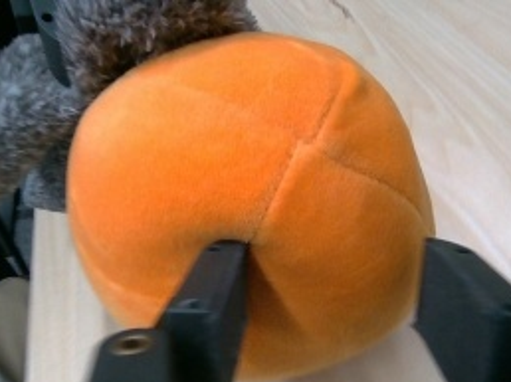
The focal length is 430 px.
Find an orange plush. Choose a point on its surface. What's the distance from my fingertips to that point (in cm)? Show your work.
Where the fingertips would meet: at (325, 262), depth: about 11.2 cm
Orange plush: at (242, 141), depth: about 9.1 cm
Ahead = object depth - fingertip depth = 9.1 - 11.2 = -2.1 cm
Right of the fingertips: about -1.9 cm
Down from the fingertips: about -2.7 cm
Distance = sqrt(ahead^2 + right^2 + down^2) = sqrt((-2.1)^2 + (-1.9)^2 + (-2.7)^2) = 3.9 cm
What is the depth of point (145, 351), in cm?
6.4
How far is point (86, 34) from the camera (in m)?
0.116
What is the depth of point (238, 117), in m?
0.094
